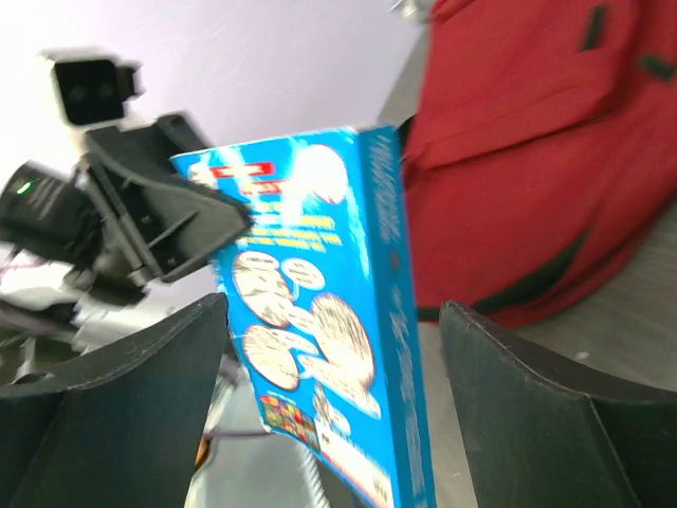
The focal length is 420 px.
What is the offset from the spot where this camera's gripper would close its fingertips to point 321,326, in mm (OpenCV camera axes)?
(-7, 18, 55)

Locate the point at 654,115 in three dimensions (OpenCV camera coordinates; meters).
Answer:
(0.201, -0.088, 0.262)

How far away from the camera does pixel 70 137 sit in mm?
260

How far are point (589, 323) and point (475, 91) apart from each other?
25.6cm

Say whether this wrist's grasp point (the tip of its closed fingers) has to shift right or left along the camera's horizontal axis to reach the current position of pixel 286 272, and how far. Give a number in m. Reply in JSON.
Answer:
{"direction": "left", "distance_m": 0.024}

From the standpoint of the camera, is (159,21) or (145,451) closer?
(145,451)

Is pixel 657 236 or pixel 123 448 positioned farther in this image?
pixel 657 236

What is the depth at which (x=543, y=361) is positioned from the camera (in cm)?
8.7

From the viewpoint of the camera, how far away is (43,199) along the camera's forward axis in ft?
0.929

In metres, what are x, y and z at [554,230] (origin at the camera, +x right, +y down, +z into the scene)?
(0.143, -0.016, 0.274)

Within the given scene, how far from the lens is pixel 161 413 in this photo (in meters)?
0.096

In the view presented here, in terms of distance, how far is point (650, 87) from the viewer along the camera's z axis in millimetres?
274

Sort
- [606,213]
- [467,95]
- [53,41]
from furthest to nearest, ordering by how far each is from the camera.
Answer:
[53,41], [467,95], [606,213]

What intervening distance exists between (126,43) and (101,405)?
2.517 feet

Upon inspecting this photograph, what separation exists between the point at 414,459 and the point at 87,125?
0.275 metres

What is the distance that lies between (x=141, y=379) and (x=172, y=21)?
75.5cm

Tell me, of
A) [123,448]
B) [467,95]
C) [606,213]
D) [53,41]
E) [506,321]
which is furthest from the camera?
[53,41]

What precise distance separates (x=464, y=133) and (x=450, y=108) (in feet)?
0.175

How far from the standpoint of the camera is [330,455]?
0.244 m

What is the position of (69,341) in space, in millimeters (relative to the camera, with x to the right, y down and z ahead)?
(-438, 142, 663)

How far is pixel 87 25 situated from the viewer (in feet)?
2.122

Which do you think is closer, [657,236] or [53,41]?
[657,236]

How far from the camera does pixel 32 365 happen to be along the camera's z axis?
631 millimetres

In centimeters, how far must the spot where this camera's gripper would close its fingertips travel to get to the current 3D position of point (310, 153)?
6.0

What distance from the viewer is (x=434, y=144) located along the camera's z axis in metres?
0.457

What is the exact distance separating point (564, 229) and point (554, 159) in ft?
0.279

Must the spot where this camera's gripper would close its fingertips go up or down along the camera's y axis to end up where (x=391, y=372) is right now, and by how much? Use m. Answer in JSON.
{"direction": "down", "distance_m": 0.032}
